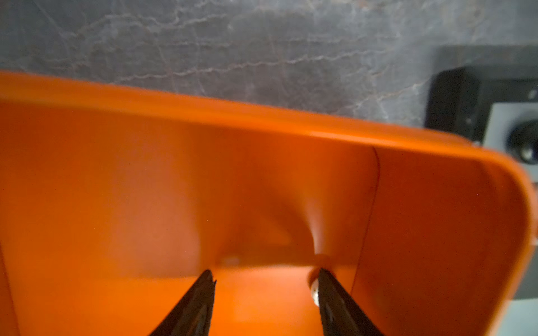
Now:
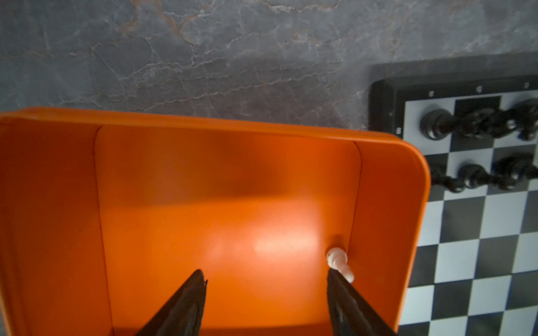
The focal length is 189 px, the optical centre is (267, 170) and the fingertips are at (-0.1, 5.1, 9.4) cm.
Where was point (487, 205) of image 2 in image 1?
out of view
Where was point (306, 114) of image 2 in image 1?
[338, 111]
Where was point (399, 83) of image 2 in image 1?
[490, 73]
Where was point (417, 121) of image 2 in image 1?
[505, 135]
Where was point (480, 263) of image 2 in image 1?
out of view
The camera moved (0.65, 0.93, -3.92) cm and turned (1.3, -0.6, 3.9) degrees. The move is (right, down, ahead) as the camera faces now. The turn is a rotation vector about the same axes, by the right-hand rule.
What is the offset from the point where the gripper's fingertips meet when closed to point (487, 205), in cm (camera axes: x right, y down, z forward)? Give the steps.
Match in image 1: out of view, so can't triangulate
Depth by eye ≈ 13.4 cm
Right of the camera ≈ 15.8 cm
Down from the camera ≈ 2.3 cm
Offset = (right, down, depth) - fingertips = (15.8, 2.3, 13.4) - (-0.1, 5.1, 9.4) = (15.9, -2.8, 4.0) cm
Between the fingers? no
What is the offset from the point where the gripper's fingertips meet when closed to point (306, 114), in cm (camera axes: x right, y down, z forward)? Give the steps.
Match in image 1: (338, 111)
Lens distortion: small
Without the rotation = (338, 111) rotated by (-1.3, 0.6, -3.9) degrees = (336, 111)
Disparity in x = 336 - 306 = 30 px
Pixels from centre = 336 - 267 = 69 px
Depth = (focal length * move right - pixels from centre * move ahead) / disparity = (189 * 0.65 - 69 * (-3.92)) / 30 = (122.85 - (-270.48)) / 30 = 393.33 / 30 = 13.1 cm
Right of the camera ≈ 2.7 cm
Down from the camera ≈ -3.6 cm
Offset = (right, down, depth) - fingertips = (2.7, -3.6, 13.1) - (-0.1, 5.1, 9.4) = (2.8, -8.7, 3.7) cm
Between the fingers? no
